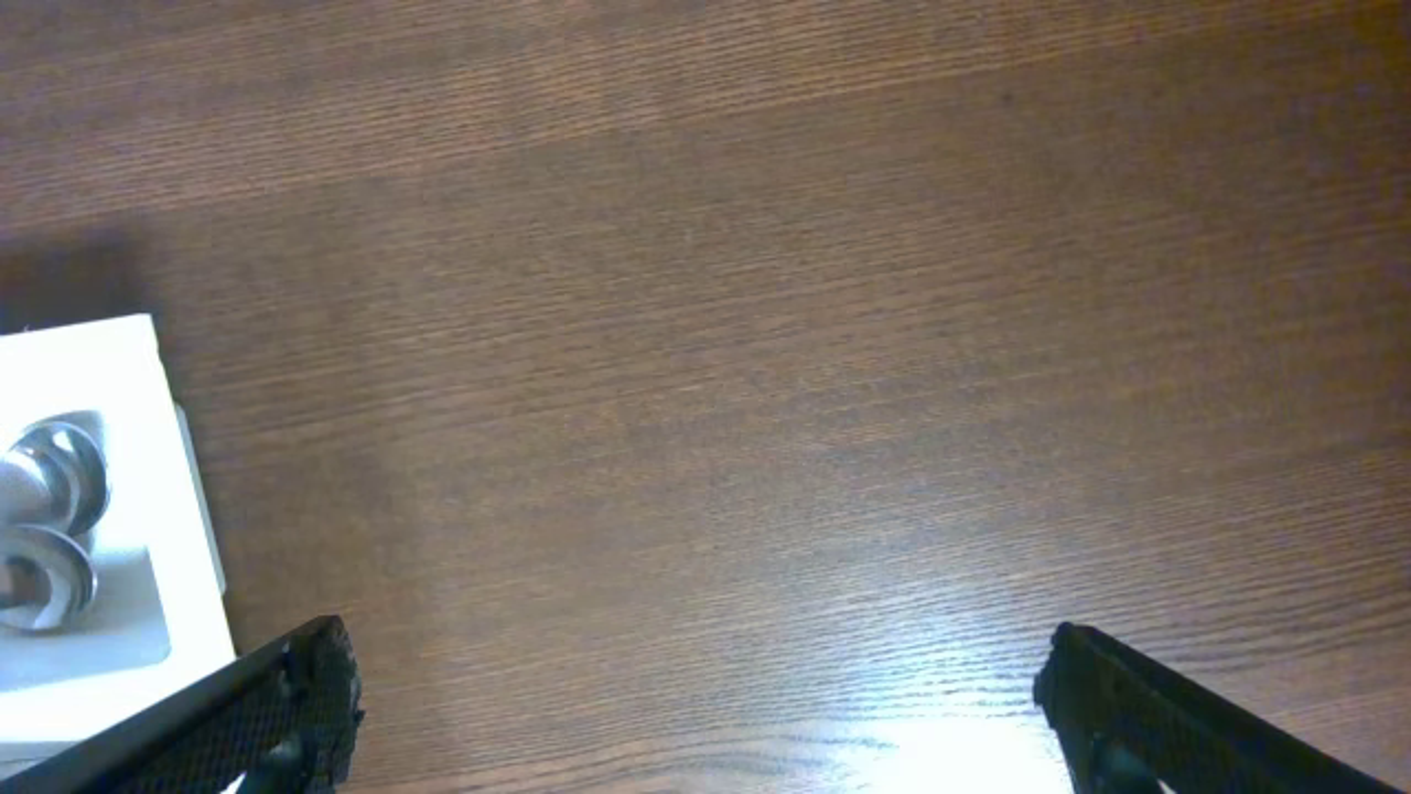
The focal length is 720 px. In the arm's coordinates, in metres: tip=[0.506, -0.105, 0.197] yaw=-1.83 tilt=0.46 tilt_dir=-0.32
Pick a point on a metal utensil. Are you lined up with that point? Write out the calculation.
Metal utensil: pixel (47, 570)
Where the gripper would land: (686, 493)
Error right in the picture ≈ -0.224 m
Error up in the picture ≈ -0.024 m
Picture right, in the arm's axes = (cos(yaw), sin(yaw)) = (cos(-1.83), sin(-1.83)) = (-0.256, -0.967)
Picture up, in the arm's axes = (-sin(yaw), cos(yaw)) = (0.967, -0.256)
Move = error right · picture right + error up · picture up = -0.224 · (-0.256, -0.967) + (-0.024) · (0.967, -0.256) = (0.034, 0.223) m
Target = tip + move = (0.506, -0.105) + (0.034, 0.223) = (0.540, 0.118) m
Length of the move = √(0.034² + 0.223²) = 0.226 m
Lined up (within 0.02 m)? 0.226 ≥ 0.02, so no
